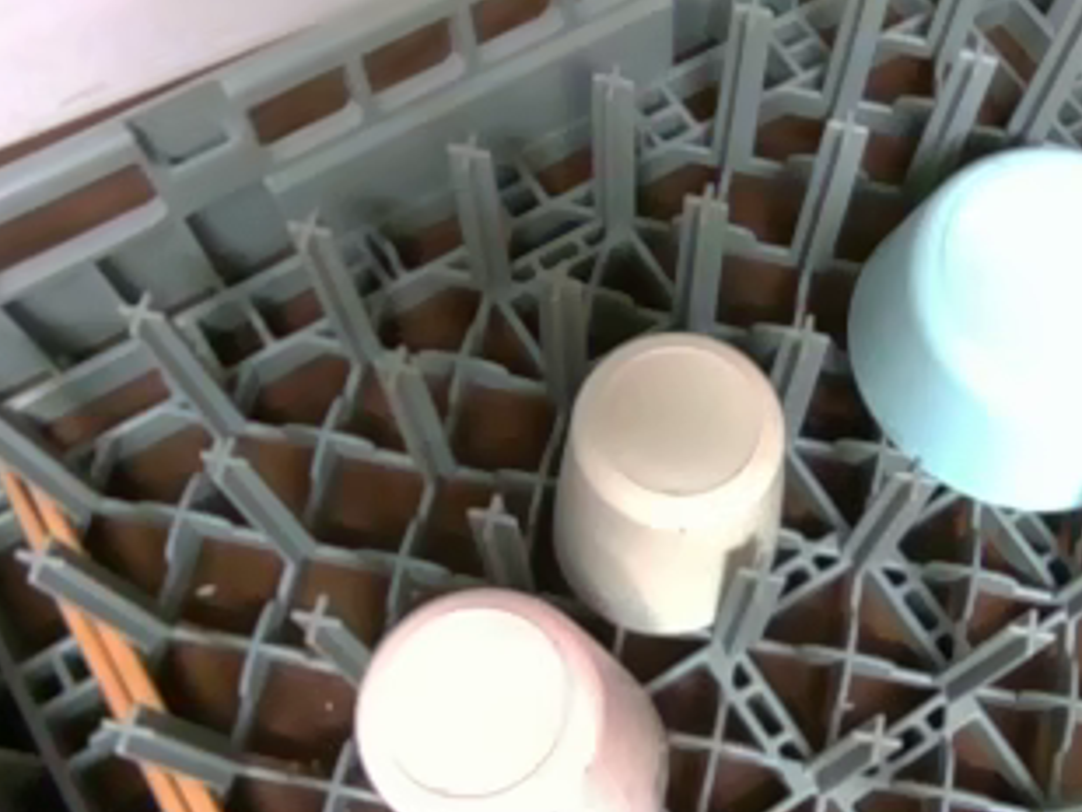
Drag the light-blue bowl near (1038,292) horizontally toward the nearest side edge of the frame. Which of its sides is at the back, right or left? Left
To slide the light-blue bowl near (1038,292) away from the centre of the photo, which side of it should you push on, right or left? Left
